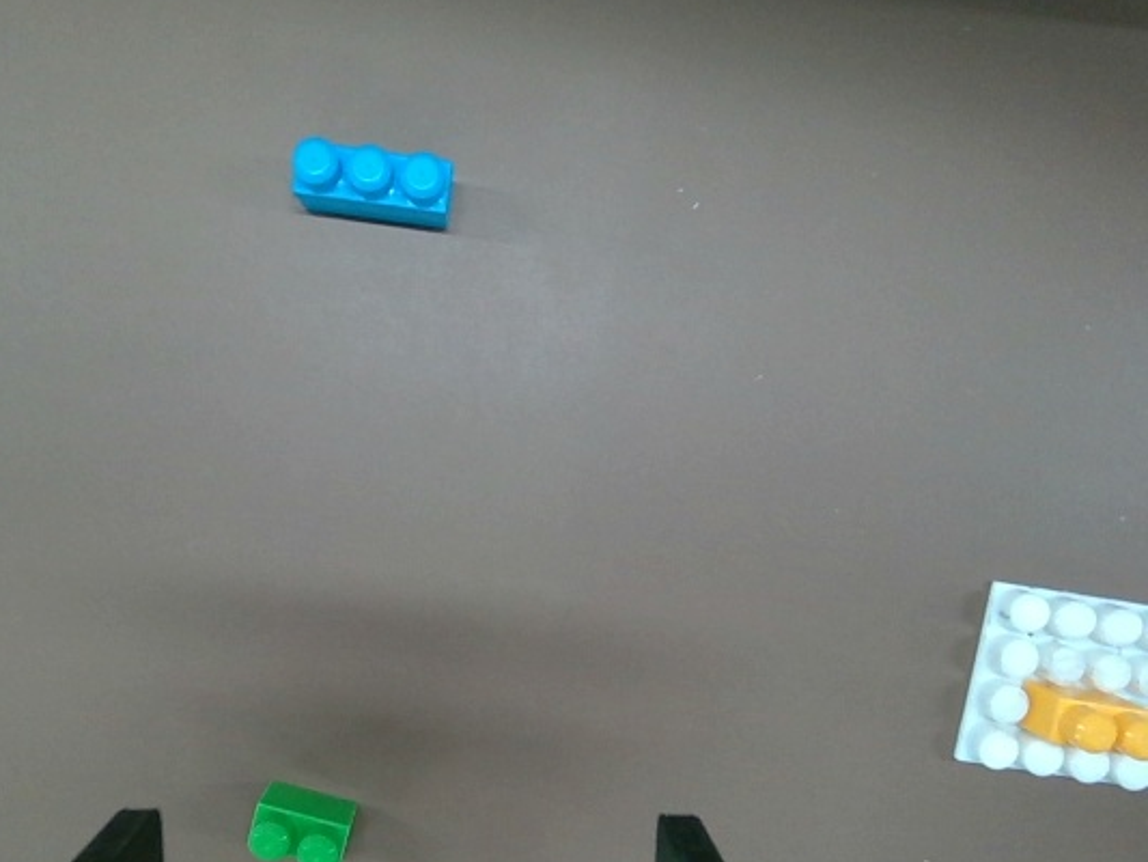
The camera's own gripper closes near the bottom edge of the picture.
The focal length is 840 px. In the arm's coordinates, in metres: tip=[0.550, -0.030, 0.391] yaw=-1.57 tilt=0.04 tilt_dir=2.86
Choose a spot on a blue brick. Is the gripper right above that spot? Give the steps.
Blue brick: pixel (375, 184)
Spot straight below the gripper: (457, 534)
Error right in the image: about -0.043 m
Error up in the image: about 0.218 m
Image right, in the arm's axes = (cos(yaw), sin(yaw)) = (cos(-1.57), sin(-1.57)) = (0.001, -1.000)
Image up, in the arm's axes = (-sin(yaw), cos(yaw)) = (1.000, 0.001)
Move = error right * image right + error up * image up = -0.043 * (0.001, -1.000) + 0.218 * (1.000, 0.001) = (0.218, 0.043) m
Target = tip + move = (0.550, -0.030) + (0.218, 0.043) = (0.768, 0.013) m
Length of the move = sqrt(0.218^2 + 0.043^2) = 0.222 m
Lined up (within 0.02 m)? 0.222 >= 0.02, so no
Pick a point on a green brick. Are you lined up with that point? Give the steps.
Green brick: pixel (309, 824)
Spot straight below the gripper: (457, 534)
Error right in the image: about -0.098 m
Error up in the image: about -0.182 m
Image right, in the arm's axes = (cos(yaw), sin(yaw)) = (cos(-1.57), sin(-1.57)) = (0.001, -1.000)
Image up, in the arm's axes = (-sin(yaw), cos(yaw)) = (1.000, 0.001)
Move = error right * image right + error up * image up = -0.098 * (0.001, -1.000) + (-0.182) * (1.000, 0.001) = (-0.182, 0.098) m
Target = tip + move = (0.550, -0.030) + (-0.182, 0.098) = (0.368, 0.068) m
Length of the move = sqrt((-0.182)^2 + 0.098^2) = 0.207 m
Lined up (within 0.02 m)? 0.207 >= 0.02, so no
